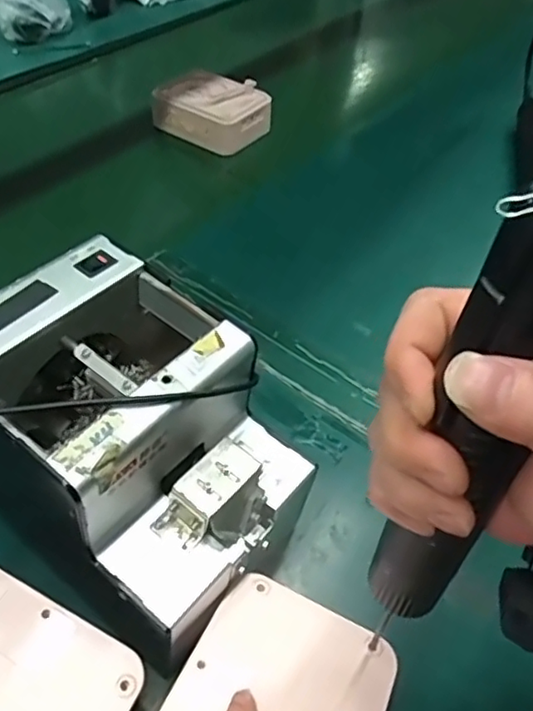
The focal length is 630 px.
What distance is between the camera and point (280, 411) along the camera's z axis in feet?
1.596

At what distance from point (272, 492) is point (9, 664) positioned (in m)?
0.154

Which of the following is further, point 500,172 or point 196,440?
point 500,172

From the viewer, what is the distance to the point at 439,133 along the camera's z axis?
100.5cm

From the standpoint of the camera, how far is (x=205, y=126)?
2.403 feet

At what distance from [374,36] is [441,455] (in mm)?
1155

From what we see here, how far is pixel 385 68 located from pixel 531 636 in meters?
1.083

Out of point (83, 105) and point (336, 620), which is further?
point (83, 105)

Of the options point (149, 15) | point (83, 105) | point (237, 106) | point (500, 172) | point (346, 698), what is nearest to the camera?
point (346, 698)

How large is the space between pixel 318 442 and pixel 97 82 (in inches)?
36.70

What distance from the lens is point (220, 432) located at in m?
0.370

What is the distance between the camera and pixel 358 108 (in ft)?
3.657

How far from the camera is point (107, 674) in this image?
30.5 cm

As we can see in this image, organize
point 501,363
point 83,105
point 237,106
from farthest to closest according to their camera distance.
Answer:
1. point 83,105
2. point 237,106
3. point 501,363

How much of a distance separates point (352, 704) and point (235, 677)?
6.0 cm

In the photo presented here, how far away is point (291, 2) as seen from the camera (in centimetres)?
118.2

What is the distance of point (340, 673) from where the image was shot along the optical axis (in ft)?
1.054

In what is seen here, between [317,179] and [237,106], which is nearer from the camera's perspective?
[237,106]

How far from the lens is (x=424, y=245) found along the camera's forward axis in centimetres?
100.8

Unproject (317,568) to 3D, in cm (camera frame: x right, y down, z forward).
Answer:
(3.3, 13.8, 40.3)

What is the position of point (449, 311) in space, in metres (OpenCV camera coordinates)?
(0.063, -0.015, 0.217)

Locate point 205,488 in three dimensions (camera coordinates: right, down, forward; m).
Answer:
(-0.031, 0.069, 0.320)

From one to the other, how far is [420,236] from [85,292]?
0.770m
